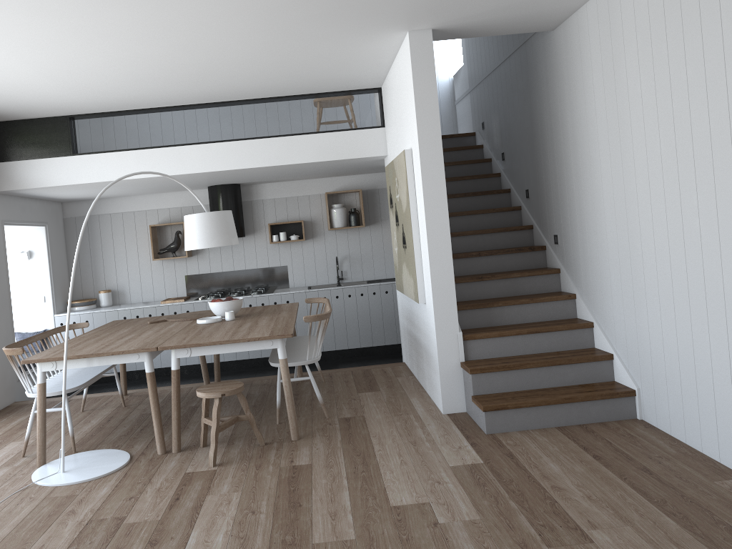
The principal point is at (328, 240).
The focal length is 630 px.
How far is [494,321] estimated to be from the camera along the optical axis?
499cm

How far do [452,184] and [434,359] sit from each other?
2384 mm

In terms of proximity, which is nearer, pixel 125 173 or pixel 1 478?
pixel 1 478

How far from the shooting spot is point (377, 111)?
6.50 metres

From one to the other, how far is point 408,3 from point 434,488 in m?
2.94

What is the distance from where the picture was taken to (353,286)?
25.5 ft

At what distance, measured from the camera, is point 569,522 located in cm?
288

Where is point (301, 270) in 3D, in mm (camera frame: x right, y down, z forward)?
(-371, 394, 8310)

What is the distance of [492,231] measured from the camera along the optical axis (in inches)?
228

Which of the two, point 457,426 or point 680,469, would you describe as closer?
point 680,469

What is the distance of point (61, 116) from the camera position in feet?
20.8

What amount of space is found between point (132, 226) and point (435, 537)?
637cm

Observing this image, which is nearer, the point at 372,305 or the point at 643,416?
the point at 643,416

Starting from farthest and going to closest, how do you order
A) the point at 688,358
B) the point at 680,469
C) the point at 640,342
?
the point at 640,342 → the point at 688,358 → the point at 680,469

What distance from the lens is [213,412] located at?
412cm

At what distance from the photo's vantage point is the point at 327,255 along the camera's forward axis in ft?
27.3

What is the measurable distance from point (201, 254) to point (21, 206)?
2227 millimetres

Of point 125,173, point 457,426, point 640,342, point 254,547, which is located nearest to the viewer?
point 254,547

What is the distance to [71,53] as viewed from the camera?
14.5ft

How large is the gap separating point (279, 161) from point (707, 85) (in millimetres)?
4018

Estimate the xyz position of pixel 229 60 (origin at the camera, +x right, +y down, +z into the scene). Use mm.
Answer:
(-794, -1417, 4964)

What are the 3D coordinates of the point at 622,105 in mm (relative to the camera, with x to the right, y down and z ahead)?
(1871, -866, 4044)

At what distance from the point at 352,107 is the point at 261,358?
326 cm
